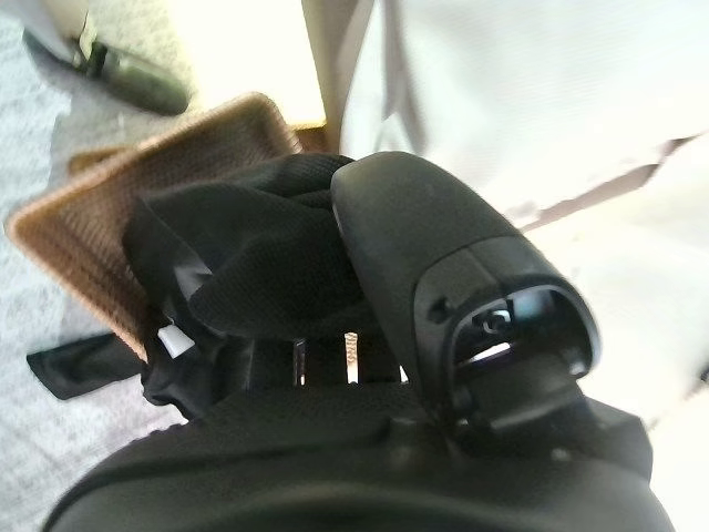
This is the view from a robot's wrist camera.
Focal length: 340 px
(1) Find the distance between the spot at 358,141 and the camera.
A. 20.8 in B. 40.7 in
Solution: A
